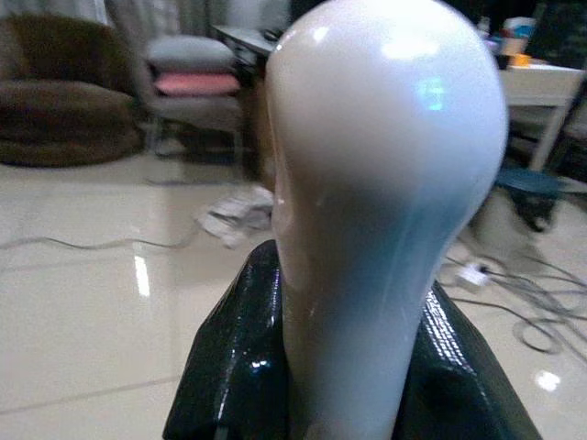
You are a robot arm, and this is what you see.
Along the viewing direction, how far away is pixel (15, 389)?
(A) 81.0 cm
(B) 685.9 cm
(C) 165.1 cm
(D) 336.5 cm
A
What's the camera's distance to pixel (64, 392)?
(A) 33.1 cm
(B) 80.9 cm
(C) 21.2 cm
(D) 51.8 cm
B
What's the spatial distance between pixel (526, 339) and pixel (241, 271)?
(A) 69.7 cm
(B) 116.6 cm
B
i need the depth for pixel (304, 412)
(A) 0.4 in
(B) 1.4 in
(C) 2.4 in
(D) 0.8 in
C
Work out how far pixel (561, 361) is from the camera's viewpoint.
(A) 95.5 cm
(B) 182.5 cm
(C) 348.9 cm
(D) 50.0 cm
A
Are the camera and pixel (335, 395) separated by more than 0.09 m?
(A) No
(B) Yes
A
